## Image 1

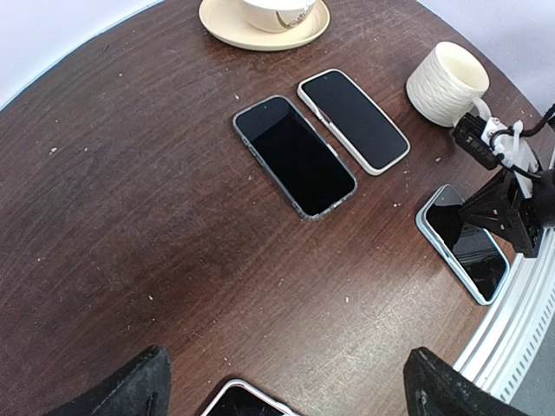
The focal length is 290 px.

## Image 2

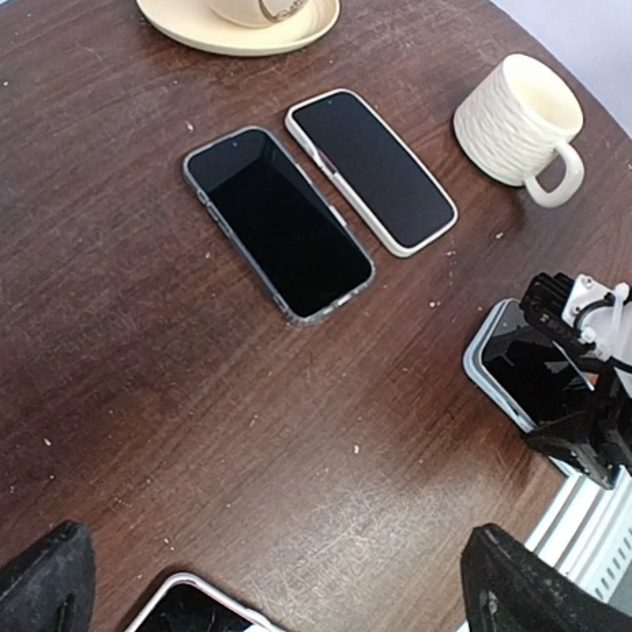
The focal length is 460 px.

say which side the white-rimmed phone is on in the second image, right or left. left
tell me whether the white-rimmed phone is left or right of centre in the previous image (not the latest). right
